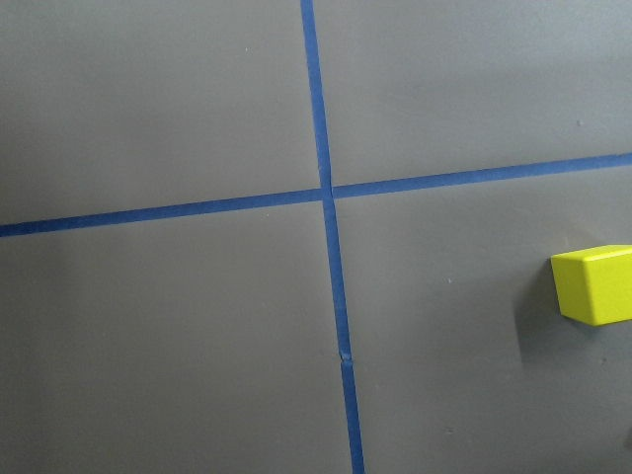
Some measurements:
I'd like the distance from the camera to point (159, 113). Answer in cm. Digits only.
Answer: 37.1
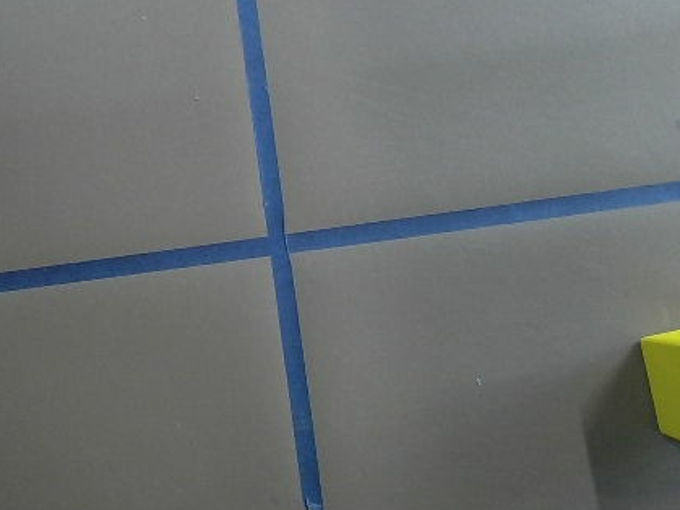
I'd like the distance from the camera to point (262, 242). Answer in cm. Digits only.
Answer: 37.8
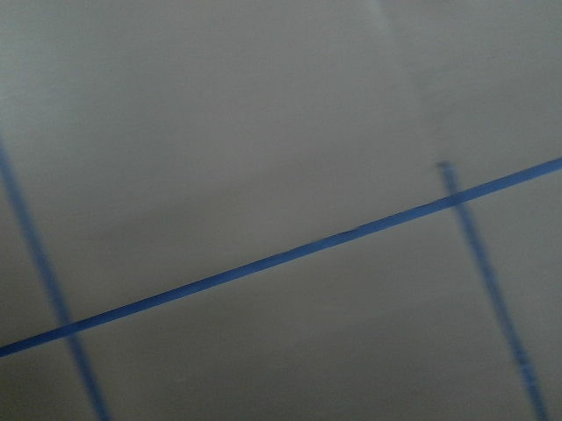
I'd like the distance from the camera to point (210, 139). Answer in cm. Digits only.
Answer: 39.2
